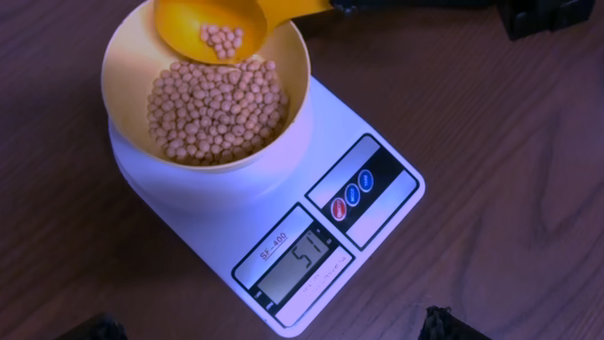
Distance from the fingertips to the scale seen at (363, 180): 18.9 cm.
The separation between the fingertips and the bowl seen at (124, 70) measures 19.4 cm.
